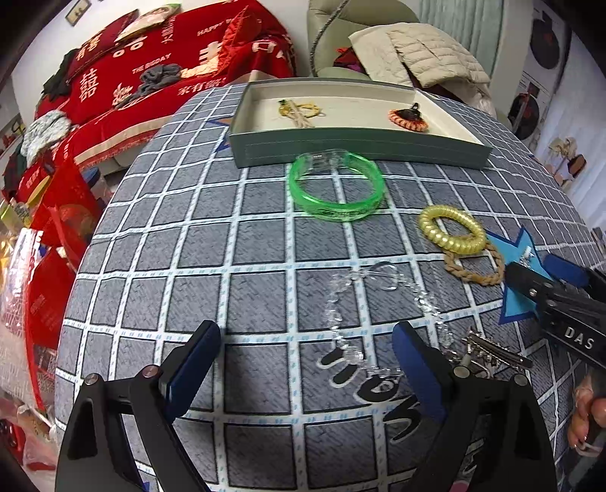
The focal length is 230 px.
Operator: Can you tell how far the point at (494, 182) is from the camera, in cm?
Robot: About 20.6 cm
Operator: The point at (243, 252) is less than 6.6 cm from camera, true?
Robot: No
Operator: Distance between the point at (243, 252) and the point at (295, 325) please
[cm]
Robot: About 5.9 cm
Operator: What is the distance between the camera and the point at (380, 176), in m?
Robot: About 0.173 m
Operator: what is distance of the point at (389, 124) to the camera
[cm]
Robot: About 25.7 cm
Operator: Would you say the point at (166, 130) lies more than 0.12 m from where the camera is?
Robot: Yes
